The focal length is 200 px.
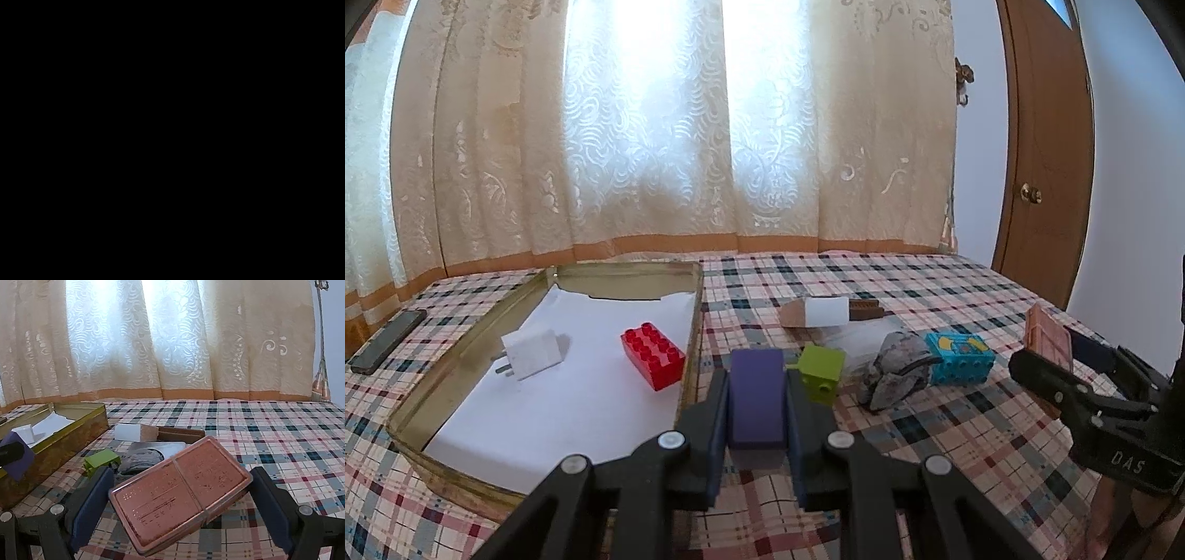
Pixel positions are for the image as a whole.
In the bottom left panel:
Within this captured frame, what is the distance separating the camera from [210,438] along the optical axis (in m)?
0.123

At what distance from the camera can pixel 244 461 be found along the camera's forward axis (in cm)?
26.4

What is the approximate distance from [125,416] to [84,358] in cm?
25.8

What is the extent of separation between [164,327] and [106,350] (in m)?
0.209

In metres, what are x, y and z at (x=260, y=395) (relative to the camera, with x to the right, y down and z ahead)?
(0.246, -0.069, 0.517)

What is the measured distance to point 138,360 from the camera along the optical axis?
53.4 centimetres

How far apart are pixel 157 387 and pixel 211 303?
0.927ft

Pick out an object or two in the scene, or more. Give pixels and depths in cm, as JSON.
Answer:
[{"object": "flat copper-pink case", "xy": [181, 494], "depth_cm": 9.9}]

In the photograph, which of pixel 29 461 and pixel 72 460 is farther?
pixel 72 460

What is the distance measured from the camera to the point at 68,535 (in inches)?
2.38

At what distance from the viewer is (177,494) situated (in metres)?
0.099

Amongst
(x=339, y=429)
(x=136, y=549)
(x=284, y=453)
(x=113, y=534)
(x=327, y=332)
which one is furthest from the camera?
(x=327, y=332)

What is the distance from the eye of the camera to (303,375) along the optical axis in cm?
46.9

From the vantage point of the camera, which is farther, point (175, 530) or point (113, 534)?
point (113, 534)

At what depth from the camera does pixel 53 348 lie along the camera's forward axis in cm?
54.9

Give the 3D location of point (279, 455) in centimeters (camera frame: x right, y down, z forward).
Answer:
(16.0, 5.5, 26.6)

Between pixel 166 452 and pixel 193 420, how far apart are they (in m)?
0.169

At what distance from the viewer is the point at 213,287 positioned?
422 millimetres
